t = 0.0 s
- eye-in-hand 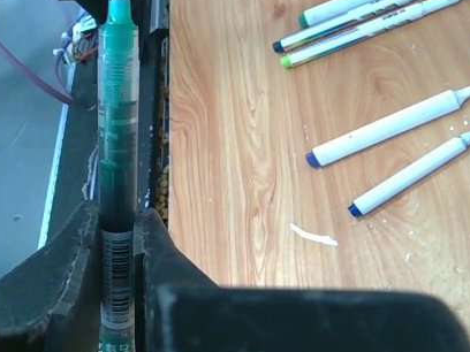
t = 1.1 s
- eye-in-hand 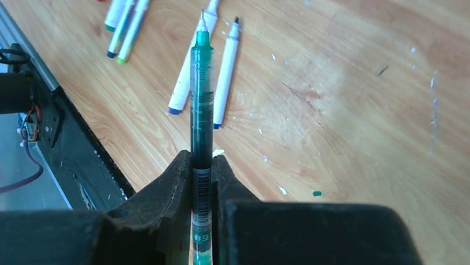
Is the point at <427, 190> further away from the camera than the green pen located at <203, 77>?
yes

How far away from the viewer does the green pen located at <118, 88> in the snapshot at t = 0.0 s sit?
It's roughly 11.6 cm from the lens.

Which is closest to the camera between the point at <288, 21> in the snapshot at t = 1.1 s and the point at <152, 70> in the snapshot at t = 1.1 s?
The point at <288, 21> in the snapshot at t = 1.1 s, by the look of it.

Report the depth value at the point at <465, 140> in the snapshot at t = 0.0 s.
About 30.4 cm from the camera.

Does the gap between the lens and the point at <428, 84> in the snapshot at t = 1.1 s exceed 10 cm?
yes

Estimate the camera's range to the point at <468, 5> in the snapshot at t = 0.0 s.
34.9 cm or so.

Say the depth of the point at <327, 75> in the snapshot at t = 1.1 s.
18.8 cm.

